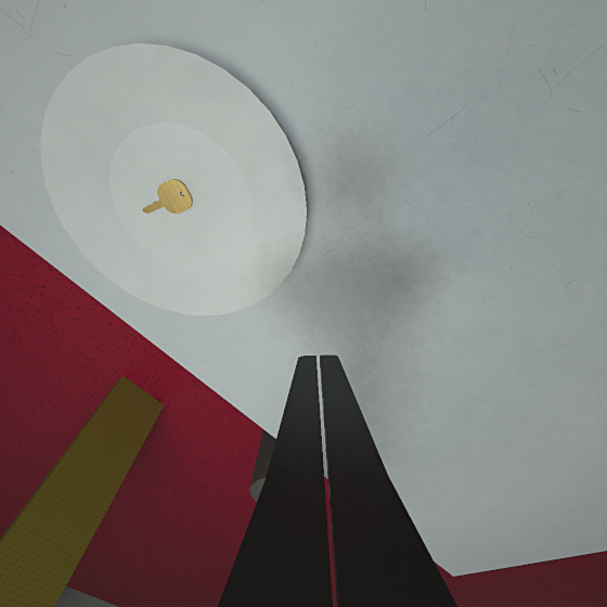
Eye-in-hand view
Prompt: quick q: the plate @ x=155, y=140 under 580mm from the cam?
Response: yes

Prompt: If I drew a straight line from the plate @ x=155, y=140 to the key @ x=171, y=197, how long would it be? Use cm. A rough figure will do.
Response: 4cm

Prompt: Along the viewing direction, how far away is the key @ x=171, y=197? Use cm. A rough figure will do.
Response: 27cm

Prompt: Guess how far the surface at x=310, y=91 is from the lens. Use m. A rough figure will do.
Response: 0.23m

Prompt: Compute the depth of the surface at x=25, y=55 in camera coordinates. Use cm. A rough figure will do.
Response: 23cm

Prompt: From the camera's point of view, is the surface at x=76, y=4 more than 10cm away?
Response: yes

